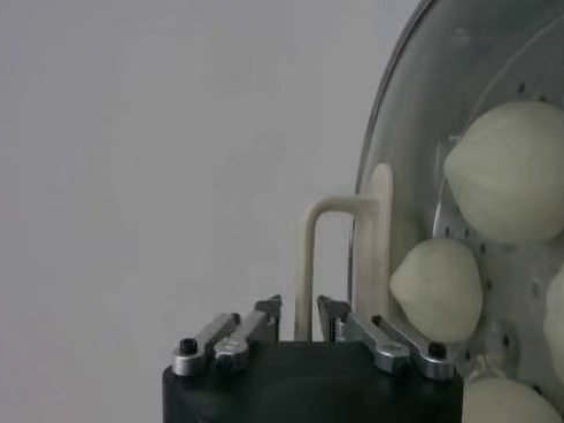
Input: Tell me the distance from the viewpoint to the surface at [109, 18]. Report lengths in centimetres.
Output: 52.3 cm.
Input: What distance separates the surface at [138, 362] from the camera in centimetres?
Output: 54.1 cm.
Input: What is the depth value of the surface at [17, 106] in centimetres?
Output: 52.1 cm.
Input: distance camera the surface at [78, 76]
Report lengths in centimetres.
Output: 52.1 cm.
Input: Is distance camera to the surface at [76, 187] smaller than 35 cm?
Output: No.
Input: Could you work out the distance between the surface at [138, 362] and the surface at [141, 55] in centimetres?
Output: 43.2 cm.
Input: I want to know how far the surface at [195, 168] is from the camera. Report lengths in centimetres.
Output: 54.7 cm.
